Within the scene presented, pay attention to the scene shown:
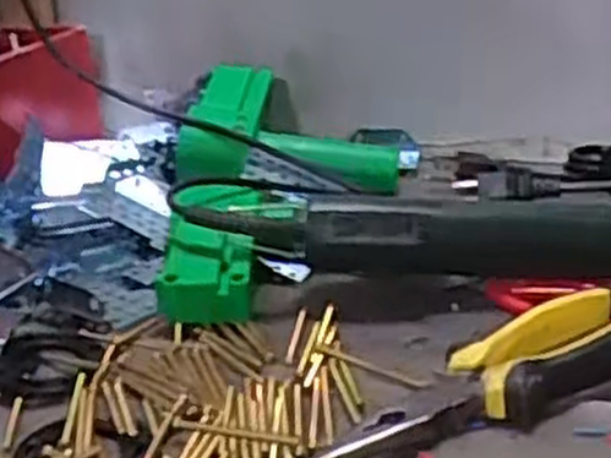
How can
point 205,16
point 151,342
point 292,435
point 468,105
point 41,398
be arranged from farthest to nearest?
point 468,105
point 205,16
point 151,342
point 41,398
point 292,435

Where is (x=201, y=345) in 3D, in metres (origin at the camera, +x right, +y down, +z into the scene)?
(-0.052, 0.058, 0.481)

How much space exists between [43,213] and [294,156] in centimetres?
17.4

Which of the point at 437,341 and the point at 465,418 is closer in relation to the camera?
the point at 465,418

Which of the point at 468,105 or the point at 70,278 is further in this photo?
the point at 468,105

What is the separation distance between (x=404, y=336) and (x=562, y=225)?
105mm

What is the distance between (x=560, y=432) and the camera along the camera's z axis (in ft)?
1.305

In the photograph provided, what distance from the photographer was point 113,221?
59.8 centimetres

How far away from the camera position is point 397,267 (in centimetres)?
51.0

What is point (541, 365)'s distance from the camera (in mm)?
409

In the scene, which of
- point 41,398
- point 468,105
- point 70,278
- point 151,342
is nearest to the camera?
point 41,398

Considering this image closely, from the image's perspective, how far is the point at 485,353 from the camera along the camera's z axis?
42.2 cm

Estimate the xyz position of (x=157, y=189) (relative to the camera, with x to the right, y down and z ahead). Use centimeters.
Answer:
(-10.0, -2.7, 64.9)

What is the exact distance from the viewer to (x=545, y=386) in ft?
1.342

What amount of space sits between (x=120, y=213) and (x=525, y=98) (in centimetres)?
44.8

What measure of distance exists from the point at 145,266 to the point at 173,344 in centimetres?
9.4

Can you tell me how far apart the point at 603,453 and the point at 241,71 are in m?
0.433

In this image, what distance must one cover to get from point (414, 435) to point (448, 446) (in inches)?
0.65

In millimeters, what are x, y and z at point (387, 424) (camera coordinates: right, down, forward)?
(32, 78, 389)

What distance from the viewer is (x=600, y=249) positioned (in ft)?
1.689

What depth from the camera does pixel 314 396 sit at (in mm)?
432

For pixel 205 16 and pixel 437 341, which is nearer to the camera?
pixel 437 341

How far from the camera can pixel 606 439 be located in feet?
1.289
